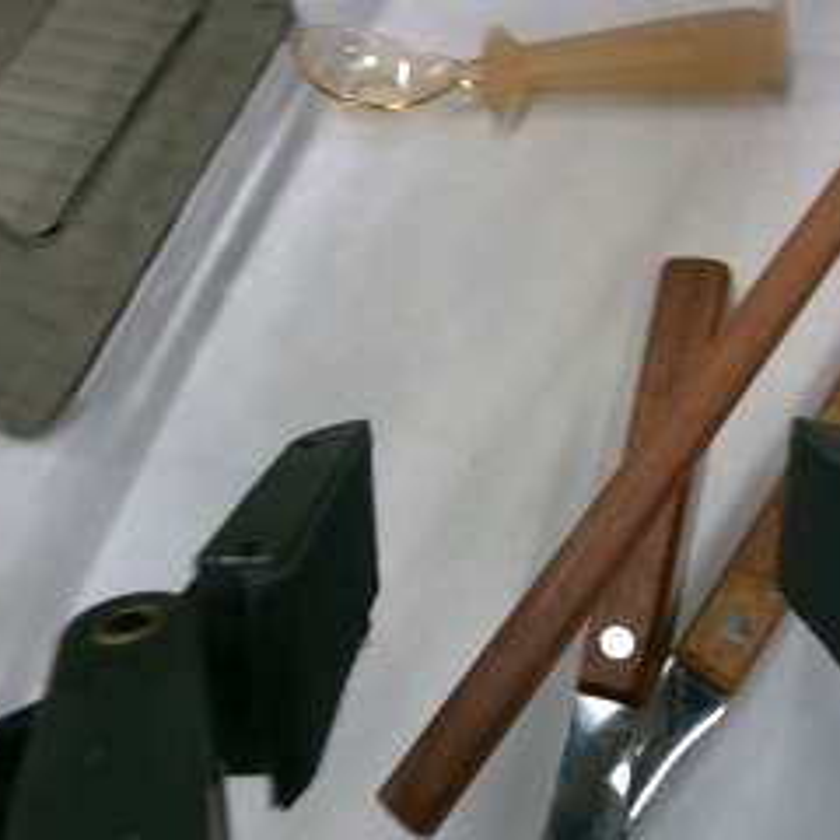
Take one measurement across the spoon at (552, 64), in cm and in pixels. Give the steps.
Real size: about 13.4 cm
Edge pixels: (303, 76), (785, 54)
Size in pixels = sqrt((785 - 303)^2 + (76 - 54)^2) = 483 px
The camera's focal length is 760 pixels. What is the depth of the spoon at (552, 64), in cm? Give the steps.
Distance = focal length * real size / size in pixels = 760 * 13.4 / 483 = 21.1 cm
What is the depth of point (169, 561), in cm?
16.6
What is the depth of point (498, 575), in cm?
15.9
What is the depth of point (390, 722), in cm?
14.9
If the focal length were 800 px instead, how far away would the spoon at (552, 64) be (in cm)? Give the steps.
Distance = focal length * real size / size in pixels = 800 * 13.4 / 483 = 22.2 cm
